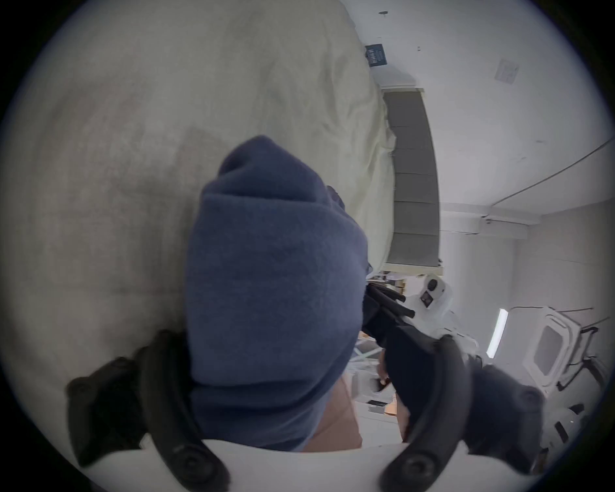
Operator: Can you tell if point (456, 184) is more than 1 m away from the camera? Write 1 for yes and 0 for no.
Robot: 1
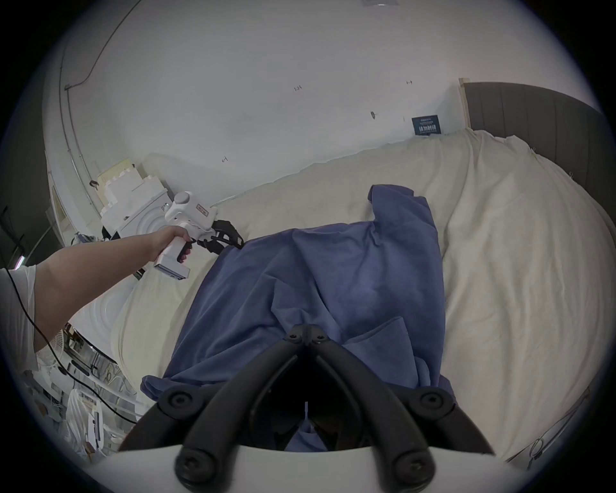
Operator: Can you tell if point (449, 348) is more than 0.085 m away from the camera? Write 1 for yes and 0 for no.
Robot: 1
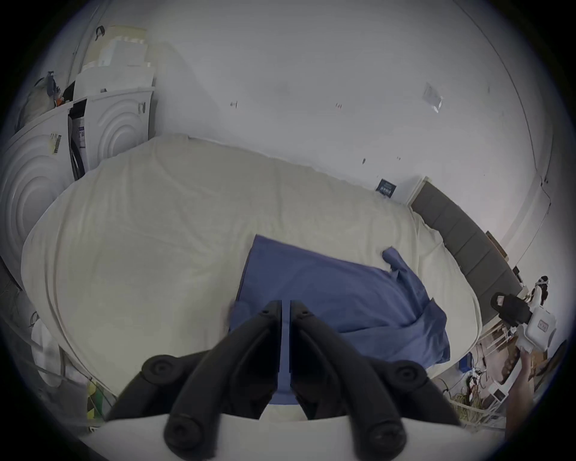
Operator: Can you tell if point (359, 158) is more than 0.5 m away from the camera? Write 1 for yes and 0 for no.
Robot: 1
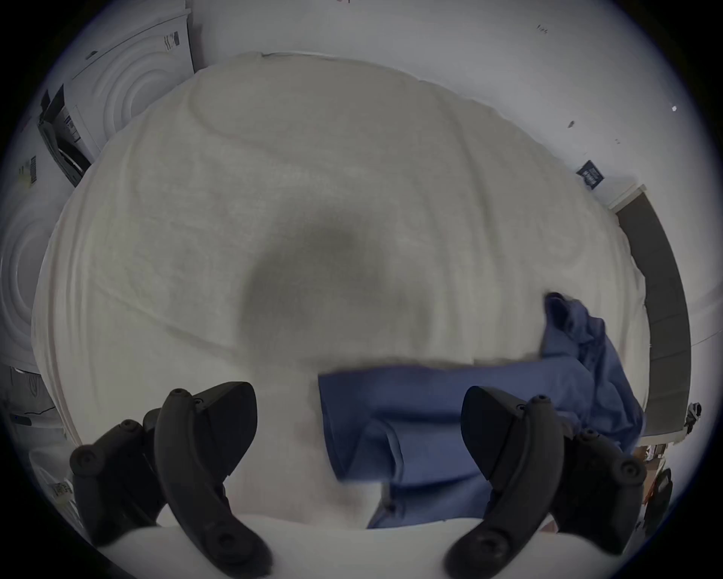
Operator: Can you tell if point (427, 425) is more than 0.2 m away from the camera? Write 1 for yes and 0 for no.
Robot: 0
